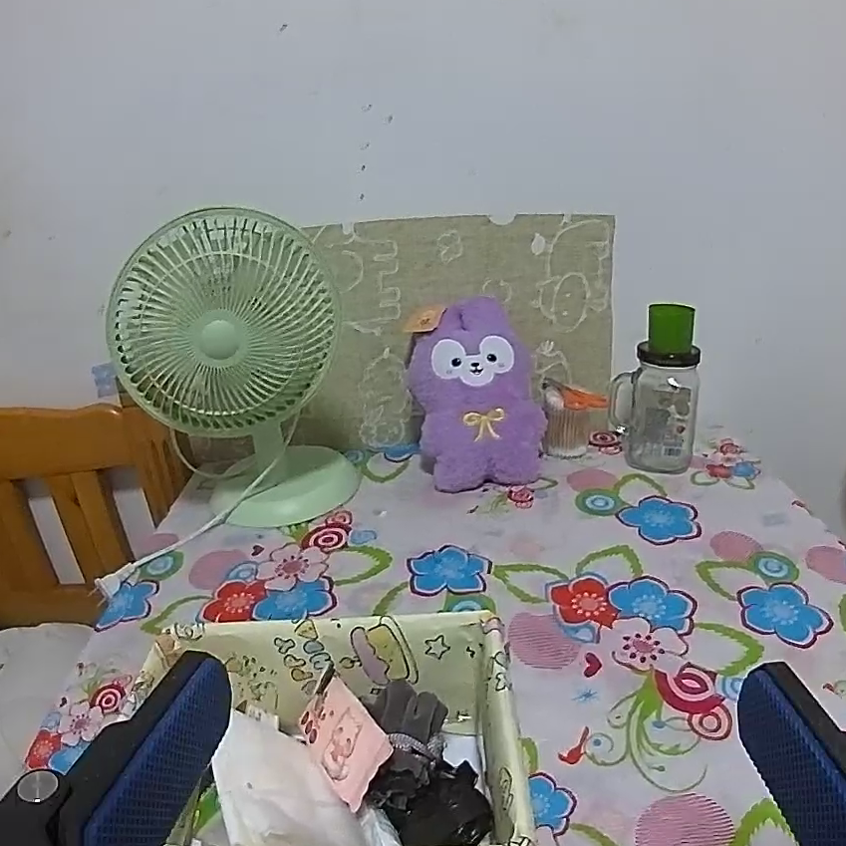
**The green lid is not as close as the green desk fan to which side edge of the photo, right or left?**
left

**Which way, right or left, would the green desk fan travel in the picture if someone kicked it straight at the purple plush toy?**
right

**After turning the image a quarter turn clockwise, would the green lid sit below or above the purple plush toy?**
below

